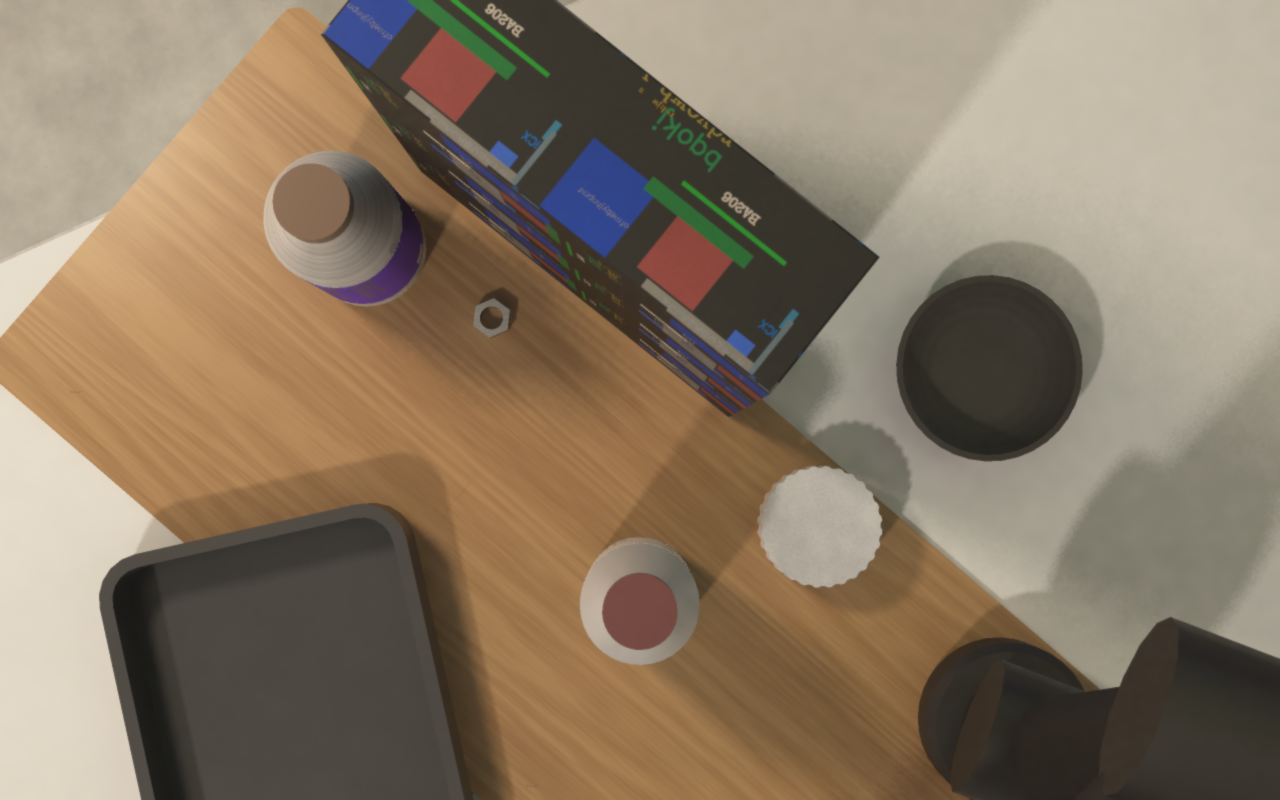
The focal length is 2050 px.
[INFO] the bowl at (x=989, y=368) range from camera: 37.8 inches.
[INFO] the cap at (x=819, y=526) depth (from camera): 36.6 inches.
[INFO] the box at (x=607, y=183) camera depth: 25.8 inches.
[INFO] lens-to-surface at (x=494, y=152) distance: 25.8 inches.
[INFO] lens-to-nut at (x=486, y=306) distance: 37.5 inches.
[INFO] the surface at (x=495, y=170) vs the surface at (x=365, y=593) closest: The surface at (x=495, y=170).
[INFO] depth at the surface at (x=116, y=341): 37.8 inches.
